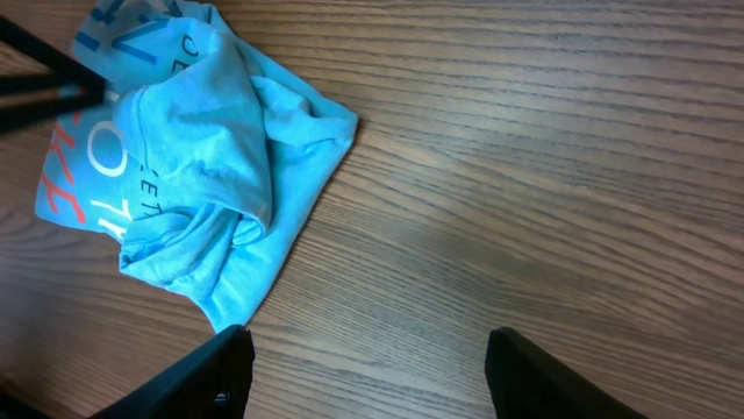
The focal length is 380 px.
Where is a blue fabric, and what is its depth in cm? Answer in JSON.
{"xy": [190, 168], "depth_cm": 23.7}
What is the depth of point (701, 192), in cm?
21.6
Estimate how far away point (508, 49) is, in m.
0.236
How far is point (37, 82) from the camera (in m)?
0.210
